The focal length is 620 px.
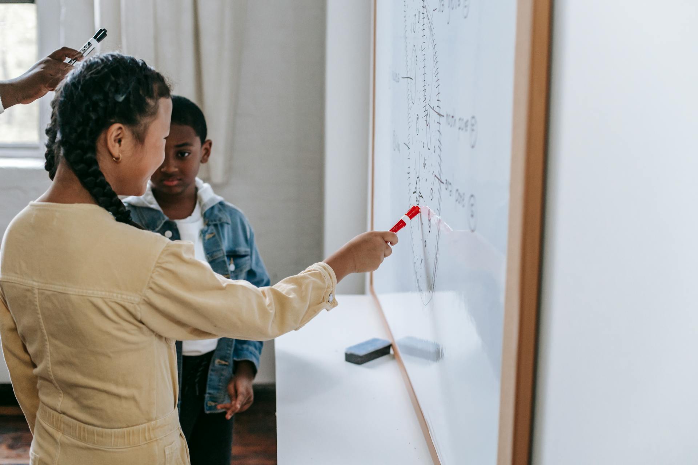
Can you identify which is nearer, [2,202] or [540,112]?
[540,112]

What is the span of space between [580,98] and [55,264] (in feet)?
2.22

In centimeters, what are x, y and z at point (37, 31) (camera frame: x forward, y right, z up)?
(246, -123, 80)

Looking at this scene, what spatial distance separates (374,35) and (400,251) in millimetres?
817

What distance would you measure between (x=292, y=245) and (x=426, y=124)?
157 cm

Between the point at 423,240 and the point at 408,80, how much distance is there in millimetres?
344

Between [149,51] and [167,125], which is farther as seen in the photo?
[149,51]

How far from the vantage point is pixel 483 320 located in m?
0.72

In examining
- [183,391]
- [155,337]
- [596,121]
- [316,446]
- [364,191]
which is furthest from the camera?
[364,191]

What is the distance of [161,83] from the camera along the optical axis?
0.90 metres

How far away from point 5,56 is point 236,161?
1053mm

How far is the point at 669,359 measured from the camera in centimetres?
41

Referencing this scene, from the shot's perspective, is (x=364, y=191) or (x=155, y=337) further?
(x=364, y=191)

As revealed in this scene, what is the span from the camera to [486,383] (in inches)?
28.2

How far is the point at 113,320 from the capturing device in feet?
2.72

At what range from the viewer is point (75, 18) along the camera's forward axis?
2344mm

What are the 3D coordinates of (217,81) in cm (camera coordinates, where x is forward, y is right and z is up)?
(229, -48, 55)

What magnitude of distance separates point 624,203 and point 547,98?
0.14 meters

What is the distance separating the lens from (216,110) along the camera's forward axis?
2303 mm

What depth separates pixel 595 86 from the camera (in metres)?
0.48

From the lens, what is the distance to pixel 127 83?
86 centimetres

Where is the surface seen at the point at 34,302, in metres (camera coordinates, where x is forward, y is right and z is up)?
(0.85, -0.43, -0.10)

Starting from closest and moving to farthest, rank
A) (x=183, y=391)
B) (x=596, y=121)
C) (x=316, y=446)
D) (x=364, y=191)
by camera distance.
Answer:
(x=596, y=121) < (x=316, y=446) < (x=183, y=391) < (x=364, y=191)
